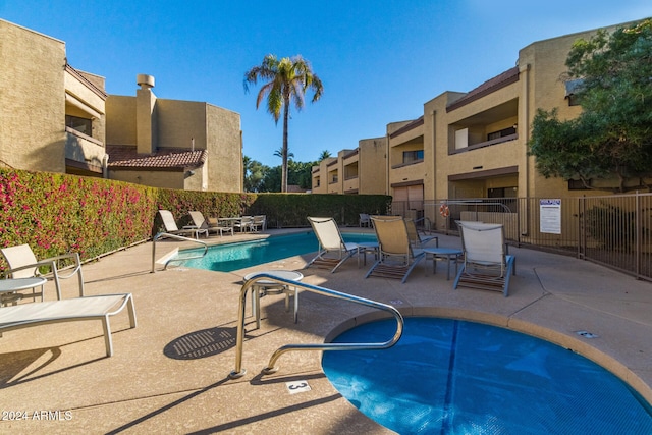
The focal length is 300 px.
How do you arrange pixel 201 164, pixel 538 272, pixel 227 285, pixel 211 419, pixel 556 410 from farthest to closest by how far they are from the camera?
pixel 201 164 > pixel 538 272 > pixel 227 285 > pixel 556 410 > pixel 211 419

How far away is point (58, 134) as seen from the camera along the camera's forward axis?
1245 cm

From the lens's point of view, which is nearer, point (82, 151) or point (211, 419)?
point (211, 419)

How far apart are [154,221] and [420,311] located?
12500 mm

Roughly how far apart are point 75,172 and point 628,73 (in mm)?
22140

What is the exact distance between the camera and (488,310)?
4203mm

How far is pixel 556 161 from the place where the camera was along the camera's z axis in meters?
10.3

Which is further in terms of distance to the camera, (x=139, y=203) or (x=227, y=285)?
(x=139, y=203)

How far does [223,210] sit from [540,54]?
1602 centimetres

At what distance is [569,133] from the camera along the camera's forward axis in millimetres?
9766

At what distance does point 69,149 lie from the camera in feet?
43.4

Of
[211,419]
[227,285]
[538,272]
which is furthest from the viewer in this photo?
[538,272]

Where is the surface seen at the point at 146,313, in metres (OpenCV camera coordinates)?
(-2.35, 1.25, 3.96)

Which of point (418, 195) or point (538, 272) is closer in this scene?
point (538, 272)

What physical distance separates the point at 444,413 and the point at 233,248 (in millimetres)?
10920

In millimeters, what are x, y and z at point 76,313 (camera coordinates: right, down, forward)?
(-2169, 834, 2639)

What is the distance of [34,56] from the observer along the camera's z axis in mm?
11977

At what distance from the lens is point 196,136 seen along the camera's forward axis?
70.6 ft

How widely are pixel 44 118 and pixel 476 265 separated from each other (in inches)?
639

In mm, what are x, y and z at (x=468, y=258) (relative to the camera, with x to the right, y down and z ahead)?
(2640, 757, 5629)

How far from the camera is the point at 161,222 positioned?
1344 cm

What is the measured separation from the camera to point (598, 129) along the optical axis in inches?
359

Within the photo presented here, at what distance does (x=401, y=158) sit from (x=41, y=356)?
2370 centimetres
